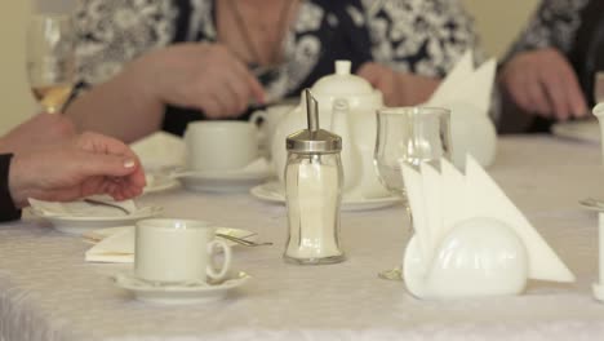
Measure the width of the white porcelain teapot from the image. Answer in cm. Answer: roughly 13 cm
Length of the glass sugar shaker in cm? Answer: roughly 17 cm
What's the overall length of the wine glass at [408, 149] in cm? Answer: roughly 17 cm
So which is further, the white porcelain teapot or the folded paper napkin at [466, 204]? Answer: the white porcelain teapot
